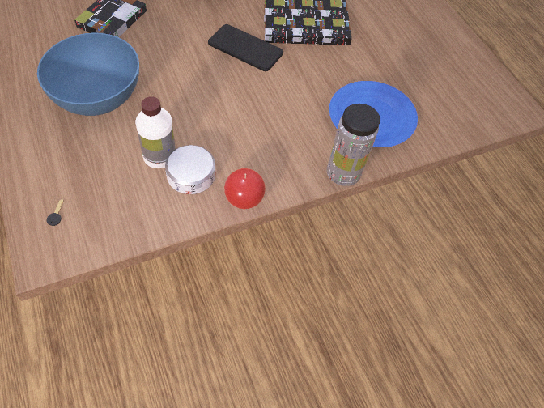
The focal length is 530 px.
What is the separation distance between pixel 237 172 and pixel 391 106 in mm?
360

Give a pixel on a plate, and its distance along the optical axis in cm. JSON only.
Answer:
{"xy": [387, 105], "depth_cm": 103.3}

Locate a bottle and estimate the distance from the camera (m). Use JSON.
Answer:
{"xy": [155, 133], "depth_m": 0.843}

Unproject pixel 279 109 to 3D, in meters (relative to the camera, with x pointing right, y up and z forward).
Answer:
(0.014, 0.180, 1.014)

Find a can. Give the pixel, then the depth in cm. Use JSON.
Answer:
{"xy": [190, 169], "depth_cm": 88.2}

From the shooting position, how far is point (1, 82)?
1.002 meters

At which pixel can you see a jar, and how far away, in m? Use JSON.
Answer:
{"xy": [353, 144], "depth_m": 0.829}

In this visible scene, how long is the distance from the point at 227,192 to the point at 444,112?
1.532 feet

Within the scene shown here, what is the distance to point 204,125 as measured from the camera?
980 millimetres

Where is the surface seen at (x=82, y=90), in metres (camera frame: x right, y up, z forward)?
(-0.363, 0.219, 1.001)

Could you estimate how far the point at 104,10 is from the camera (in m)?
1.101

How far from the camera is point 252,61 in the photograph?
1066mm

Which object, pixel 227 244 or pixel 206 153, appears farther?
pixel 227 244

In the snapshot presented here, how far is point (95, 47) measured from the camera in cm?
100.2

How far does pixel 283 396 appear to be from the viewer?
148.6cm

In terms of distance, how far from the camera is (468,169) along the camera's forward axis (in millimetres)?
1962

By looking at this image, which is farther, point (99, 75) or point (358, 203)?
point (358, 203)

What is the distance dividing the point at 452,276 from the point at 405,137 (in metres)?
0.890

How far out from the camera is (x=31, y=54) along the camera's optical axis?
1.047 meters

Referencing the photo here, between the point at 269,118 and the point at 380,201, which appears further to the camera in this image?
the point at 380,201

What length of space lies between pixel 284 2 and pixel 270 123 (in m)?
0.330
